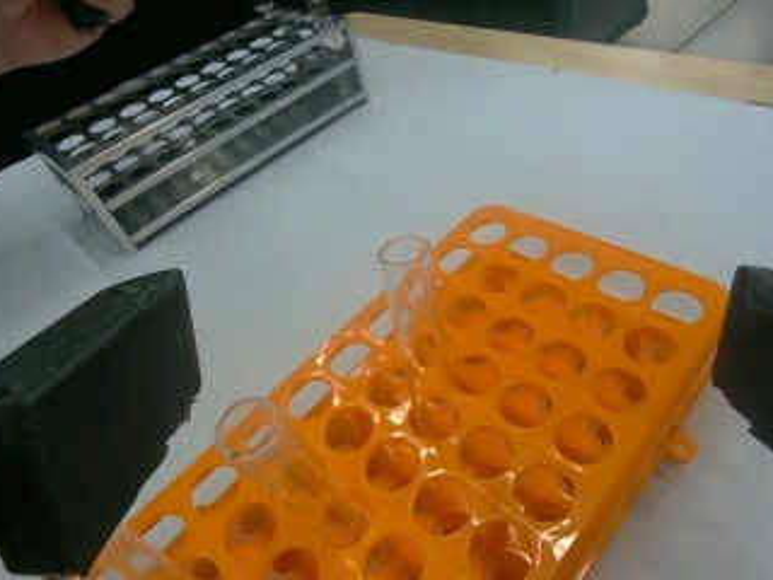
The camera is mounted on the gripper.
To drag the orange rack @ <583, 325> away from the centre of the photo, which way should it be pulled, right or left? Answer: right
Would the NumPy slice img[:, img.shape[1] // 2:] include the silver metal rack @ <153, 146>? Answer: no
